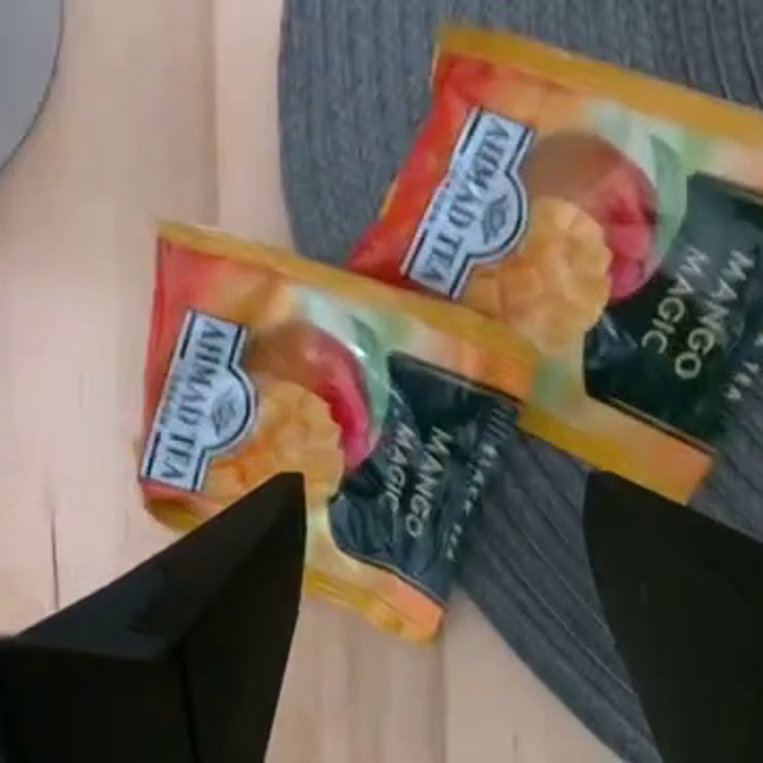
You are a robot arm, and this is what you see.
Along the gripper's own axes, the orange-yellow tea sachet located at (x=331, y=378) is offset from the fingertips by 0.8 inches left, 0.6 inches up and 0.7 inches forward.
